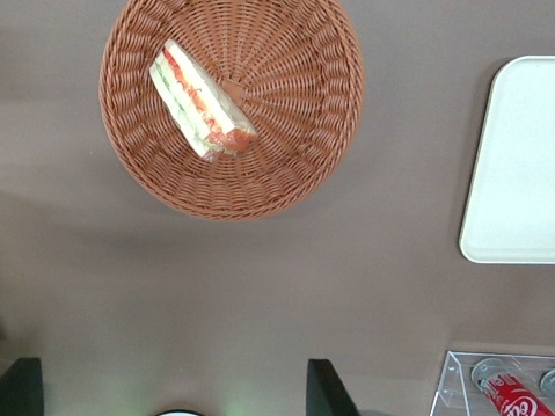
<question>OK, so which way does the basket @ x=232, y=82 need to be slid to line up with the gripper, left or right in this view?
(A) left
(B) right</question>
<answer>A</answer>
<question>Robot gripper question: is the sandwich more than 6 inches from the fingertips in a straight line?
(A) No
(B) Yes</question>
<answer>B</answer>
